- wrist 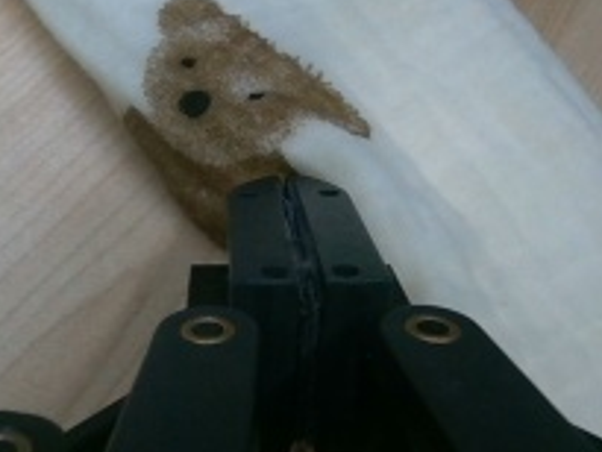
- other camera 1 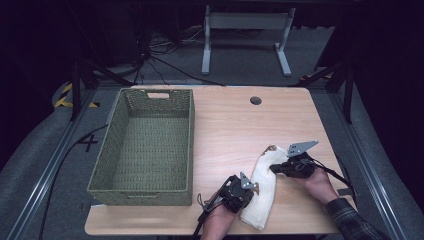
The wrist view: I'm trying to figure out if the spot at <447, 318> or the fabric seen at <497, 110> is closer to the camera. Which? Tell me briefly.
The spot at <447, 318>.
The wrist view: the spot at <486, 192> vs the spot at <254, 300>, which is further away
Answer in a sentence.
It would be the spot at <486, 192>.
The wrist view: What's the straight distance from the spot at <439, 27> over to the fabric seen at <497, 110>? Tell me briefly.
roughly 0.019 metres
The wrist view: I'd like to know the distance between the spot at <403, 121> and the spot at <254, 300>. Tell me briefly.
Just about 0.047 metres.
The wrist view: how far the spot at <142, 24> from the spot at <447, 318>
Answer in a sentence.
They're about 0.065 metres apart.
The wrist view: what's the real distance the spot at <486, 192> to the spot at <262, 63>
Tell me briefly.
Somewhere around 0.042 metres.
